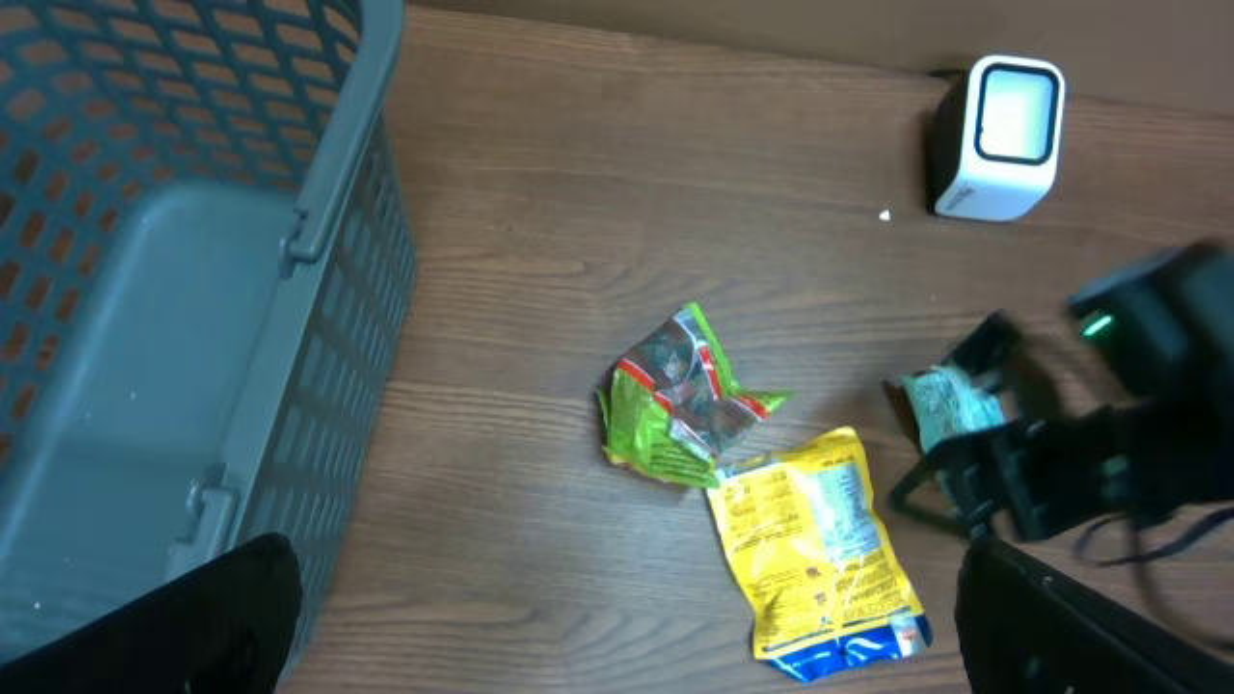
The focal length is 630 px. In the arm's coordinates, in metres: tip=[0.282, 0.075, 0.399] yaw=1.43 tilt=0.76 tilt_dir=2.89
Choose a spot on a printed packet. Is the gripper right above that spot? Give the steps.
Printed packet: pixel (803, 533)
Where the gripper would land: (561, 548)
Offset right in the image ≈ 0.186 m
Offset up in the image ≈ 0.013 m
Image right, in the arm's axes = (cos(yaw), sin(yaw)) = (cos(1.43), sin(1.43)) = (0.140, 0.990)
Image up, in the arm's axes = (-sin(yaw), cos(yaw)) = (-0.990, 0.140)
Move = offset right × image right + offset up × image up = 0.186 × (0.140, 0.990) + 0.013 × (-0.990, 0.140) = (0.013, 0.186) m
Target = tip + move = (0.282, 0.075) + (0.013, 0.186) = (0.295, 0.261) m
Distance to move = √(0.013² + 0.186²) = 0.186 m
Lined up (within 0.02 m)? 0.186 ≥ 0.02, so no
